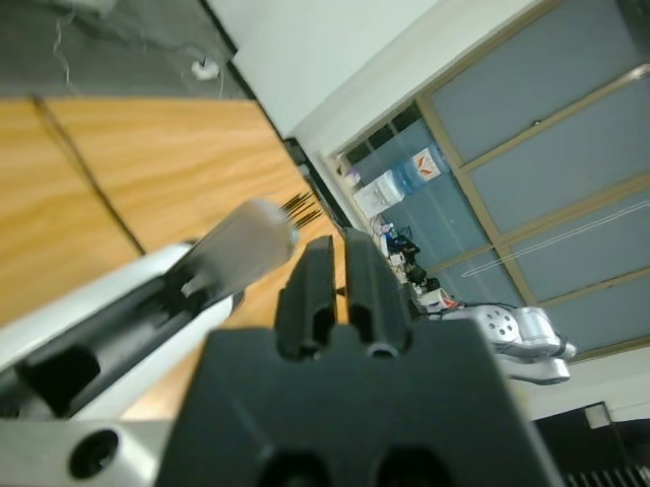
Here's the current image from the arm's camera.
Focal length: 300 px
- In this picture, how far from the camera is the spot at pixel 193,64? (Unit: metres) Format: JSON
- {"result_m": 1.998}
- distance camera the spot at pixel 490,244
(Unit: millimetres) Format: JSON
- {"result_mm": 2596}
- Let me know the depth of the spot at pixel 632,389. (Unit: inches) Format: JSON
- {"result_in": 87.8}
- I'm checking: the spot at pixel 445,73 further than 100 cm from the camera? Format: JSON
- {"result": true}
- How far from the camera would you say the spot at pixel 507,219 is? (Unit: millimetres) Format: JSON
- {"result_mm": 2477}
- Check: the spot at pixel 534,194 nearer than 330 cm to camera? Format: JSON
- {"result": true}
